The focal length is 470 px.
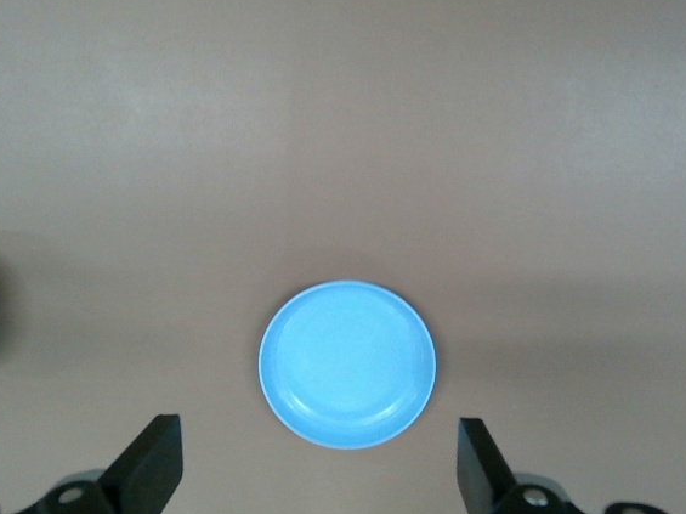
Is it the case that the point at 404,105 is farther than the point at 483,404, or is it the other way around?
the point at 483,404

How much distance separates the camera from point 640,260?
1.677ft

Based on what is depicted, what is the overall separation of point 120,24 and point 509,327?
534mm

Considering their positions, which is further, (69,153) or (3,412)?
(3,412)

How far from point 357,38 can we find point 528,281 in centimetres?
32.2

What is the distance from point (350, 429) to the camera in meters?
0.547

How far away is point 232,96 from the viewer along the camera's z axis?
1.649ft

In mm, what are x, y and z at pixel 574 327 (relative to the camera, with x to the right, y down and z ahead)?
(264, 80, 526)

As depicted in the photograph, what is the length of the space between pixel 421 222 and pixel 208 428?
1.150 feet

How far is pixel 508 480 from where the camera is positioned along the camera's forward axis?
0.373ft

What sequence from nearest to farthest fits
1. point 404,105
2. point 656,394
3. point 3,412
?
1. point 404,105
2. point 656,394
3. point 3,412

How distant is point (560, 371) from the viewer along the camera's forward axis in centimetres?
53.5

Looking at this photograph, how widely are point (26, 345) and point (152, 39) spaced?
38.1 cm

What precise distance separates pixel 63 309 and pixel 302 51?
0.399 metres

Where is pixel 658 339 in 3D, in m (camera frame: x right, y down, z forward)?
(0.362, 0.095, 0.524)

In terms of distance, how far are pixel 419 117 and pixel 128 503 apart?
17.92 inches

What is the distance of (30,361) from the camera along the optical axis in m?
0.562

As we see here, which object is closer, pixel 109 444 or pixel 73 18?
pixel 73 18

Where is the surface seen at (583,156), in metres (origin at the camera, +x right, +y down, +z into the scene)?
(0.259, -0.109, 0.496)

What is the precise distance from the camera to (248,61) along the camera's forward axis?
496 mm

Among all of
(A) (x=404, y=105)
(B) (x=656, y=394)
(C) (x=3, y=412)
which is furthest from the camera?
(C) (x=3, y=412)

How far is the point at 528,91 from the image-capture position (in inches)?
19.23

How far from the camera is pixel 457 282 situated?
52.4cm
